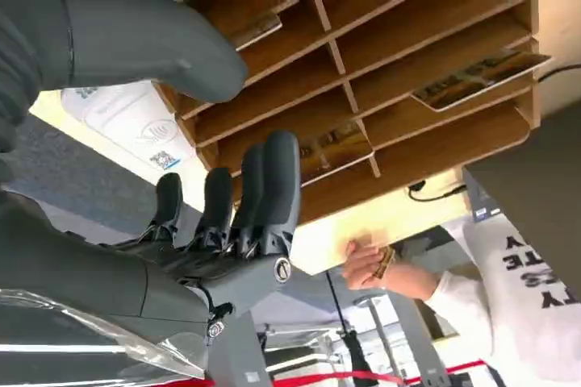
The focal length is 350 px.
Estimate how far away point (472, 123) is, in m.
0.22
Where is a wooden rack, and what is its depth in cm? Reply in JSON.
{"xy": [353, 52], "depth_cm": 19.8}
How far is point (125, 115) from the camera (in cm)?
29.0
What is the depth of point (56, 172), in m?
1.31
